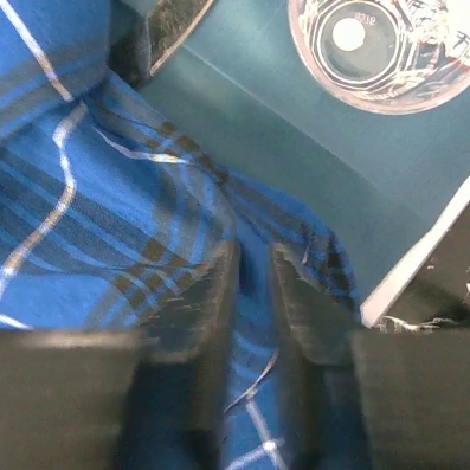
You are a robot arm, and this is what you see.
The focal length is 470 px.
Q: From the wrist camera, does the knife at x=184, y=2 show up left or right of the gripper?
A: Left.
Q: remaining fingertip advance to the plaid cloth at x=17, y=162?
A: 1.6 in.
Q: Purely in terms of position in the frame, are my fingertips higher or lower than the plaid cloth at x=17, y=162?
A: Lower.
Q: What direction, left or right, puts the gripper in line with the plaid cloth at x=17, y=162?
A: Left.
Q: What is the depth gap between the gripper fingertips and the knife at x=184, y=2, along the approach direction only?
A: 4.4 in.
